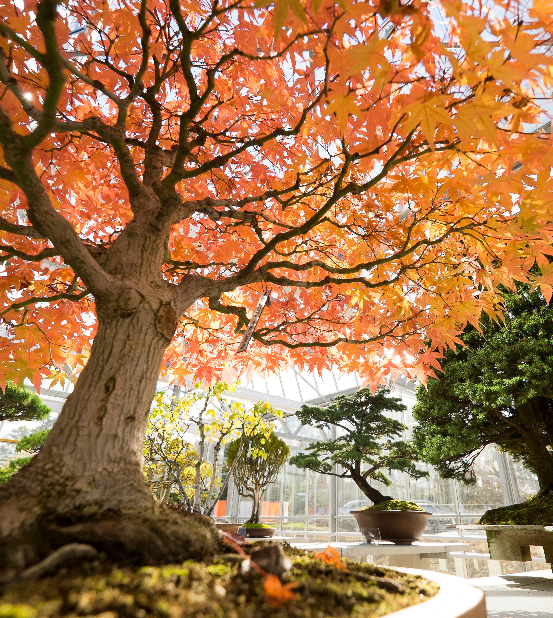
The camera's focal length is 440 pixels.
The tree root at (58, 559) lies at roughly 567mm from the camera.
Relative to the camera, pixel (80, 434) sits at a depth of 714mm.
The estimated depth of pixel (101, 419) from the camera is 731mm.
From the lens, pixel (109, 378) is about 759mm away.
The estimated depth of pixel (520, 147) from the camera is 848mm.
